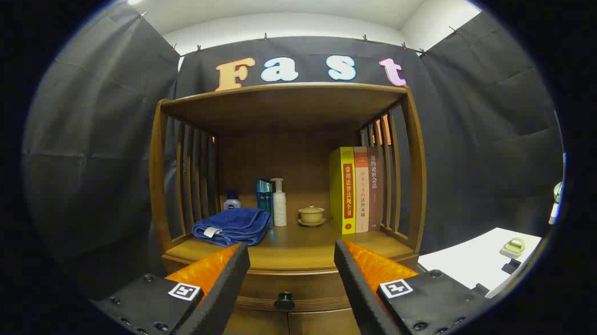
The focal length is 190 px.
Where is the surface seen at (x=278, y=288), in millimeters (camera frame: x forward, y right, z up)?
(274, -35, -256)

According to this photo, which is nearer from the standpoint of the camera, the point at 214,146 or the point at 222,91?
the point at 222,91

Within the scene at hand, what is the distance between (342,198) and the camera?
0.484m

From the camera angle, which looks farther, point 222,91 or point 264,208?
point 264,208

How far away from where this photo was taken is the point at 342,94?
37.4 cm

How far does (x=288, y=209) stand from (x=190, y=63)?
123.6cm

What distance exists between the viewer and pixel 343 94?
37.4cm

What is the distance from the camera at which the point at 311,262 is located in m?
0.319

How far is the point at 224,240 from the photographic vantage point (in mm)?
382

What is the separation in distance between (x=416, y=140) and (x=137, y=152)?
1.055 meters

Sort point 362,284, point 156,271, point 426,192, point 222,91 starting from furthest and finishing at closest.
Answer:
point 156,271
point 222,91
point 426,192
point 362,284

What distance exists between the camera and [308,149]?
665 mm

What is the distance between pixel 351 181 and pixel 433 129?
2.707 ft

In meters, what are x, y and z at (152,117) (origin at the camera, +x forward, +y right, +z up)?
(0.753, -0.786, 0.315)

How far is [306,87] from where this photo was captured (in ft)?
1.124

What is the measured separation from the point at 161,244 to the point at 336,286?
1.216ft

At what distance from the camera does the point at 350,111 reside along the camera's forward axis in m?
0.471

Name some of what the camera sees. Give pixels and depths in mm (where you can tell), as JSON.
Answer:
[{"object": "saucer", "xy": [316, 224], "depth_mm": 557}, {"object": "countertop", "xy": [297, 247], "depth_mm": 396}, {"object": "folded blue towel", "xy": [233, 226], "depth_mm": 410}, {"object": "white table", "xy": [479, 262]}, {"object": "white pump bottle", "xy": [279, 203], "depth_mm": 593}, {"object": "small bottle", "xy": [231, 202], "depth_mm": 593}]
